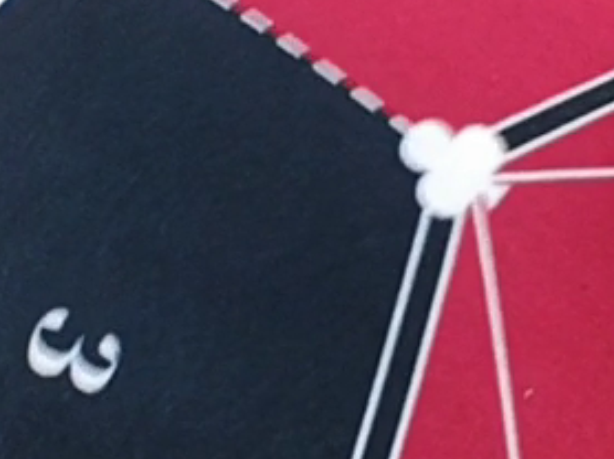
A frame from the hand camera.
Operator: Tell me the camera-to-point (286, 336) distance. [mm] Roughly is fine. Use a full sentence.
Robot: The camera is separated from point (286, 336) by 106 millimetres.
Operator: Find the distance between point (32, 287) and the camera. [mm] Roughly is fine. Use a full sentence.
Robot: The z-distance from the camera to point (32, 287) is 108 millimetres.
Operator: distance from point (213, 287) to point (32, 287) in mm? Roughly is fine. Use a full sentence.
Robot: The Euclidean distance from point (213, 287) to point (32, 287) measures 28 millimetres.
